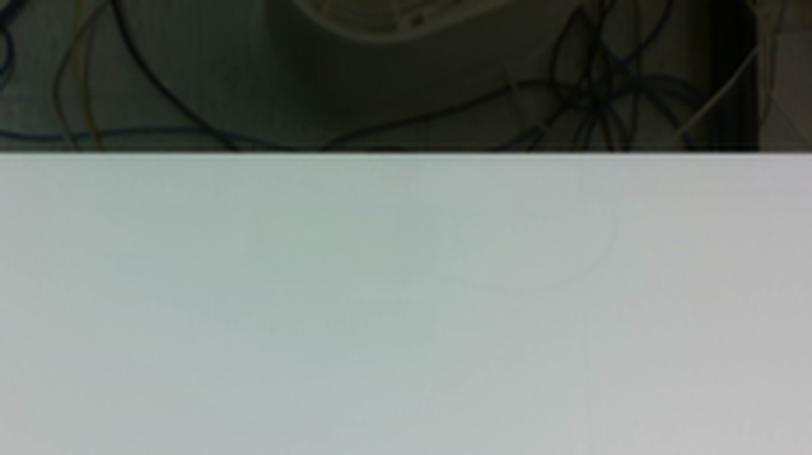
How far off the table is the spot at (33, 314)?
0.000 meters
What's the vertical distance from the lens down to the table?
0.455 meters
